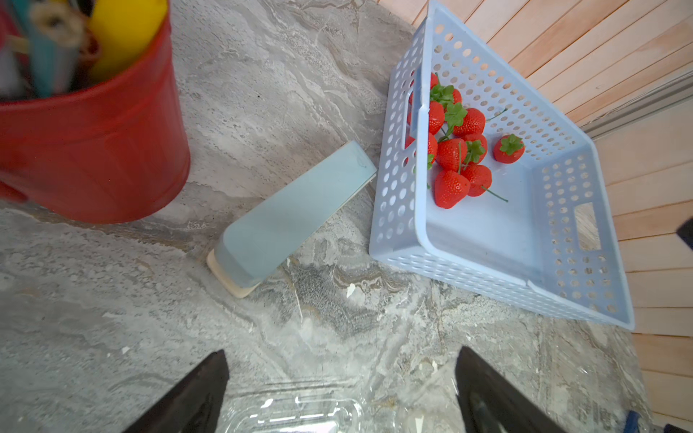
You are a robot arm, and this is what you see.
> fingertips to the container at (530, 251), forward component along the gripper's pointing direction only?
24.0 cm
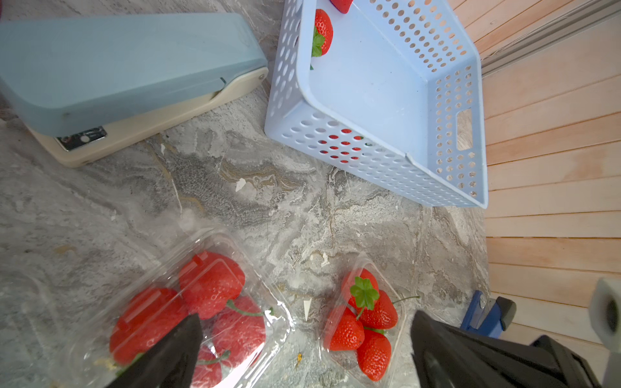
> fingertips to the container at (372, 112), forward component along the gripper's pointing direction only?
26.3 cm
